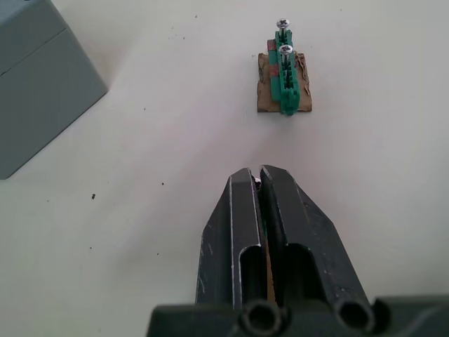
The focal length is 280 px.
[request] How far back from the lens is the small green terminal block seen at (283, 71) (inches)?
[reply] Approximately 5.0 inches.
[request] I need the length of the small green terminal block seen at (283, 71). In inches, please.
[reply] Approximately 1.8 inches.
